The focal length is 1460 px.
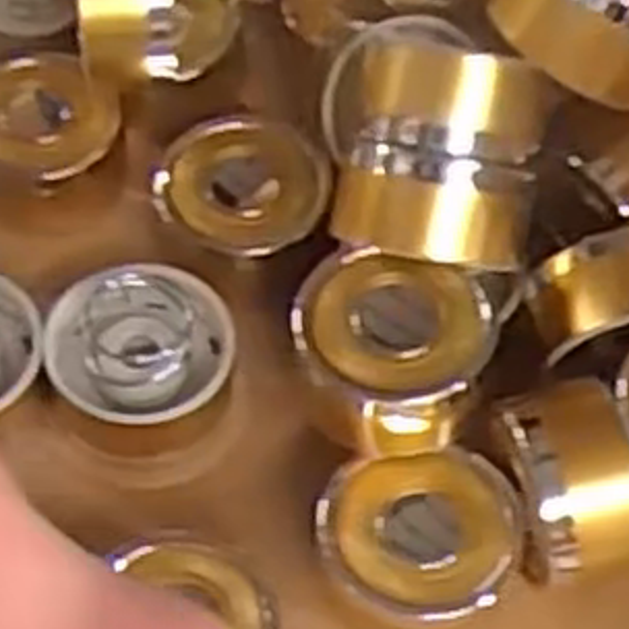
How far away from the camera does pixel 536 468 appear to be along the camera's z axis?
1.570ft

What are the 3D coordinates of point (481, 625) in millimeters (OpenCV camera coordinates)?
(57, 107, 497)

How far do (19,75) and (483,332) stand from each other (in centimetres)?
23.8

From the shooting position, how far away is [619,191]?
541mm

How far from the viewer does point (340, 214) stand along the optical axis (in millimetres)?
518

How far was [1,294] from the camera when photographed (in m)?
0.537

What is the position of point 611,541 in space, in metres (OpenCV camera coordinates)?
(0.096, 0.073, 0.475)

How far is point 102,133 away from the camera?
593mm

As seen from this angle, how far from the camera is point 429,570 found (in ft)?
1.543

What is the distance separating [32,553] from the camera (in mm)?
324

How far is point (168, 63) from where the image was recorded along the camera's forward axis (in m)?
0.571

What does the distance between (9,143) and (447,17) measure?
17.7 centimetres

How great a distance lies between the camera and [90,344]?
0.540m

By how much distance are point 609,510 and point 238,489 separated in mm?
135

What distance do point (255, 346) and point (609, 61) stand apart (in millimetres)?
162

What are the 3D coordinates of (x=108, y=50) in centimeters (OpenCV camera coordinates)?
(-7.9, -10.1, 56.7)
